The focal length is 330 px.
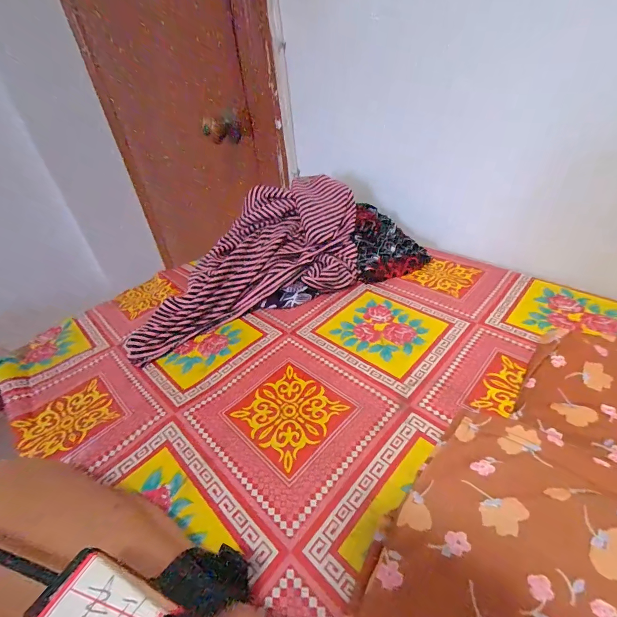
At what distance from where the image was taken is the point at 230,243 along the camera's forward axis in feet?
1.52

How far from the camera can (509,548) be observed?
19.5 centimetres

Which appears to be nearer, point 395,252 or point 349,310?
point 349,310

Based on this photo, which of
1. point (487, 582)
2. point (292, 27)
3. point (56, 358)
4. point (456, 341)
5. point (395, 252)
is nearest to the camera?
point (487, 582)

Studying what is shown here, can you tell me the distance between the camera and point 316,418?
0.29 m

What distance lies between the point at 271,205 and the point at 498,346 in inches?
13.57

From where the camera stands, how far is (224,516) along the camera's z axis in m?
0.24

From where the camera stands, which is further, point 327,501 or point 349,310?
point 349,310

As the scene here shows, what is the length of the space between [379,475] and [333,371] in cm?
11.0

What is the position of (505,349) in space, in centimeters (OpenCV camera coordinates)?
(20.5, 4.3, 33.8)

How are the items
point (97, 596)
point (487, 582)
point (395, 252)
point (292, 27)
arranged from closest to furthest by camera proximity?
1. point (97, 596)
2. point (487, 582)
3. point (395, 252)
4. point (292, 27)

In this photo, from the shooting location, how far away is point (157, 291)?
49.5cm

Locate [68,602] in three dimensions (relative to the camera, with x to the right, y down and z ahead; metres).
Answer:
(-0.096, 0.118, 0.131)

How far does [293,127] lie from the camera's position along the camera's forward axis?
24.35 inches

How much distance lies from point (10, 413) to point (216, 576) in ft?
0.95

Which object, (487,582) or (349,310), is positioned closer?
(487,582)

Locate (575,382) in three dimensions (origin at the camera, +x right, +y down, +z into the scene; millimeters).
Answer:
(236, 66, 288)

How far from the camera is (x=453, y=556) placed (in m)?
0.19

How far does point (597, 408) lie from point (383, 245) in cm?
30.9

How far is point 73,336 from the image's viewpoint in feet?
1.39

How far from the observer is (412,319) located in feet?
1.28

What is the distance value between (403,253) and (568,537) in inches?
14.12

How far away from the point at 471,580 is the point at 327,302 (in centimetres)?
30.5
